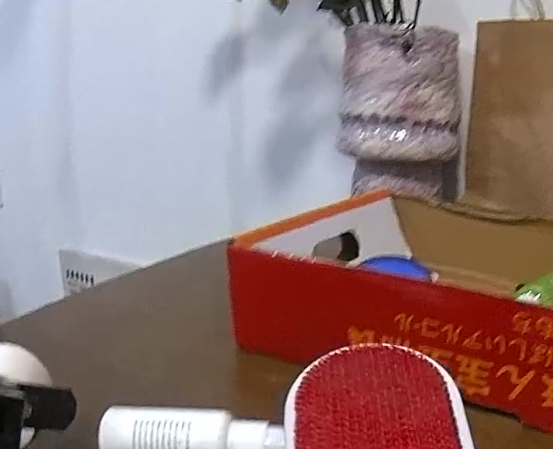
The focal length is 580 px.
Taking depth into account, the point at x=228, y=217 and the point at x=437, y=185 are 402 millimetres apart.
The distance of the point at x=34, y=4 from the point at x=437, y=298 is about 1332 millimetres.
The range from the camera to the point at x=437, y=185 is 623 millimetres.
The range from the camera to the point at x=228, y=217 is 934 millimetres.
